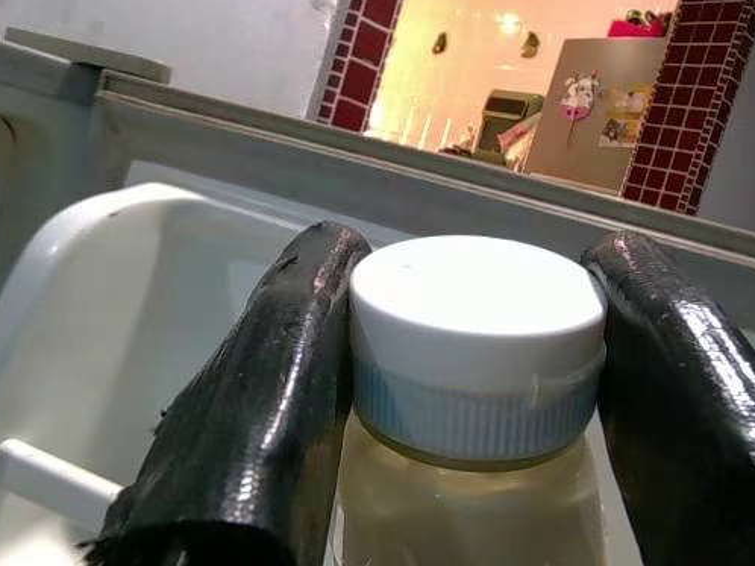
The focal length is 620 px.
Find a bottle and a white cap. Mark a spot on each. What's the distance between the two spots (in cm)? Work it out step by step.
Bottle: at (470, 498), depth ≈ 7.5 cm
White cap: at (476, 331), depth ≈ 7.1 cm
Offset in the image plane ≈ 2.1 cm
Depth offset = 7.5 − 7.1 = 0.4 cm
Straight-line distance = √(offset in the image plane² + depth offset²) = √(2.1² + 0.4²) = 2.1 cm
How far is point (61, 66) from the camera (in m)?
0.326
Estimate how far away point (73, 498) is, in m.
0.197
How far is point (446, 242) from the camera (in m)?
0.099
